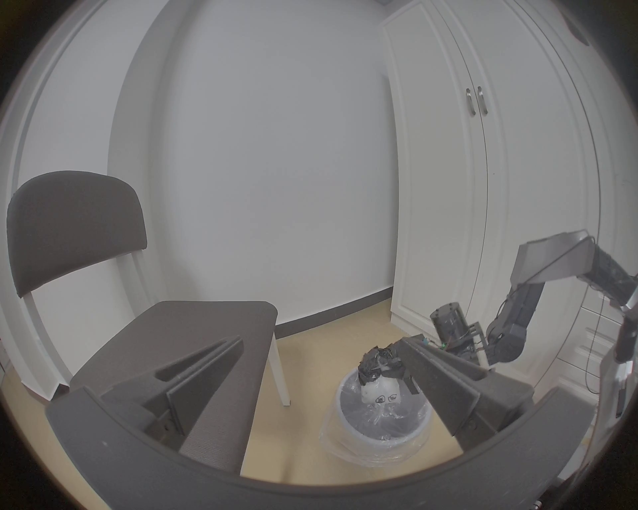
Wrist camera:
Kindly provide the distance between the point at 244,242 and the point at 295,114.
Options: 27.6 centimetres | 61.9 centimetres | 41.4 centimetres
-> 61.9 centimetres
Tell me how far into the scene the point at 185,318 sits, measured from the camera.
Options: 16.6 centimetres | 31.4 centimetres
-> 31.4 centimetres
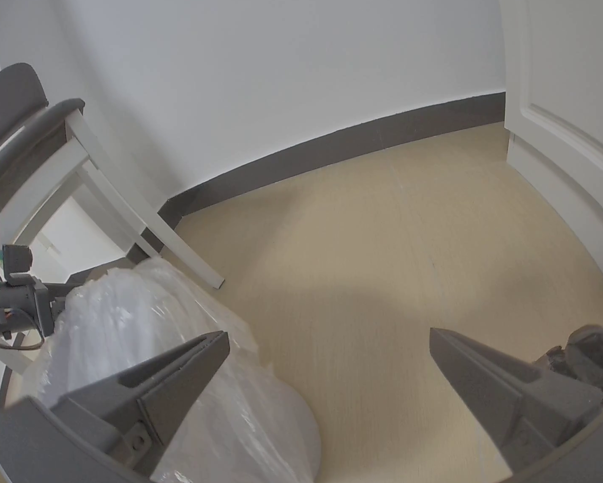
Kindly provide the distance between the point at 358,381 and the point at 216,186.
Options: 152.3 centimetres | 71.5 centimetres | 33.6 centimetres
-> 71.5 centimetres
Tell me how far into the scene the point at 283,150 sits, measured from the camera.
Options: 61.9 centimetres | 43.3 centimetres | 88.5 centimetres | 126.5 centimetres
-> 61.9 centimetres
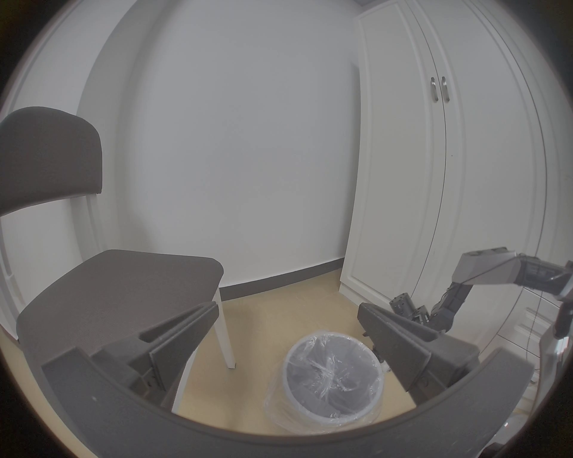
Kindly provide the distance between the point at 330,266 and the point at 383,148.
Options: 82.9 centimetres | 17.5 centimetres | 180.1 centimetres | 38.1 centimetres
-> 82.9 centimetres
Tell me how far into the scene the point at 359,330 sits, measured from the camera.
Options: 59.9 centimetres | 185.1 centimetres | 105.3 centimetres
-> 59.9 centimetres
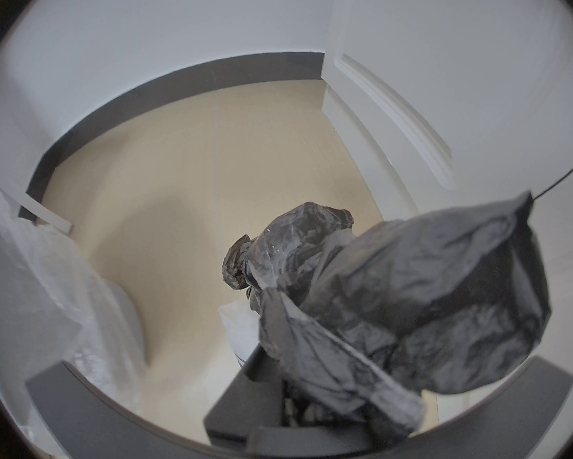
Kindly provide the distance between the point at 332,108 and the point at 158,131.
Options: 25.8 centimetres | 43.7 centimetres
-> 43.7 centimetres
Tell me how far into the scene the point at 251,138 sits, measured from the camera.
Options: 33.0 centimetres | 53.8 centimetres | 20.2 centimetres | 12.4 centimetres
-> 33.0 centimetres
